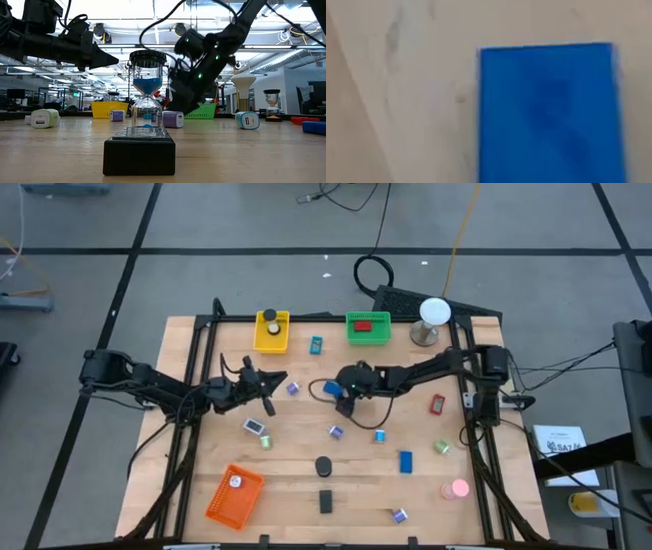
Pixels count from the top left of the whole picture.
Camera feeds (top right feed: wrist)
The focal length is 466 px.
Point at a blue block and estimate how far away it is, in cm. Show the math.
Position in the image: (552, 169)
Edges: (478, 173), (626, 173)
Span in the image = 626 - 478 = 148 px
Real span: about 3.4 cm
Depth = focal length * real span / span in the image = 466 * 3.4 / 148 = 10.7 cm
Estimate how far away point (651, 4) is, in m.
0.138
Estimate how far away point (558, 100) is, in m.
0.112
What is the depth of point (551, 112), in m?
0.111
